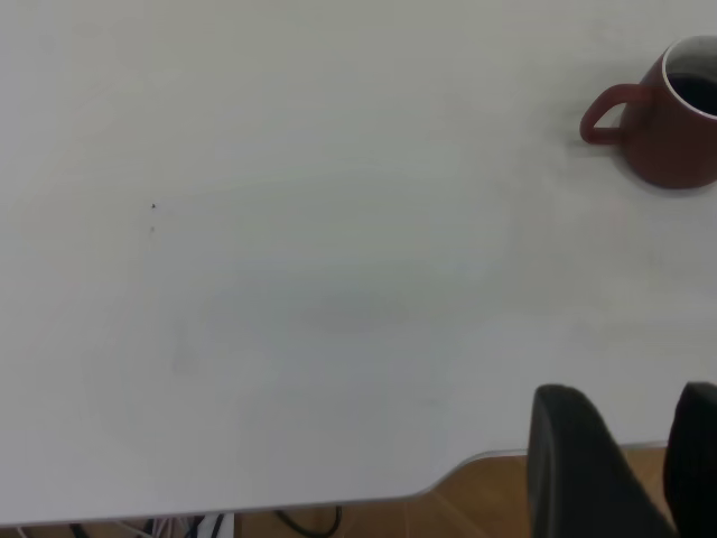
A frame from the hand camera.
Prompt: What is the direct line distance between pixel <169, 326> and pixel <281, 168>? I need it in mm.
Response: 157 millimeters.

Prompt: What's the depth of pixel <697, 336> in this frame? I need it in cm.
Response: 49.6 centimeters.

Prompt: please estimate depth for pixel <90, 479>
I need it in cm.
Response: 45.8 centimeters.

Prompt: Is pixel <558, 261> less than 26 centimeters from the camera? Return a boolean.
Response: False

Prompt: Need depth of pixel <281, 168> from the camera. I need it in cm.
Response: 56.2 centimeters.

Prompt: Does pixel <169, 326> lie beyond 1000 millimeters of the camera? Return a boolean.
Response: False

